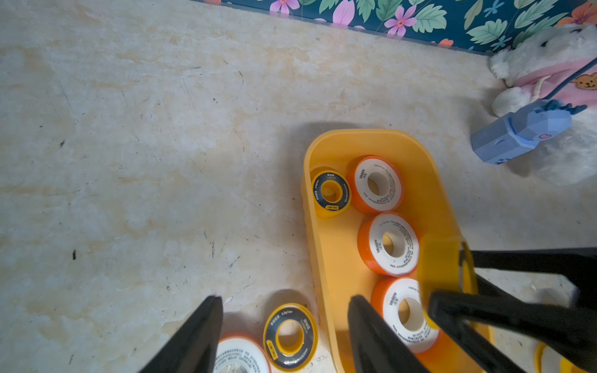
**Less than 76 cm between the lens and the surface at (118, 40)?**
yes

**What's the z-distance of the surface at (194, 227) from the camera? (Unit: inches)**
9.4 in

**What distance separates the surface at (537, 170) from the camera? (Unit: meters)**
0.324 m

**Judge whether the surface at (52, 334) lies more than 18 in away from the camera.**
no

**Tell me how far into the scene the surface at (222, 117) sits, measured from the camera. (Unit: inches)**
11.5 in

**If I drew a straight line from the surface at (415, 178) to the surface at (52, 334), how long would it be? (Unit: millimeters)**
408 mm

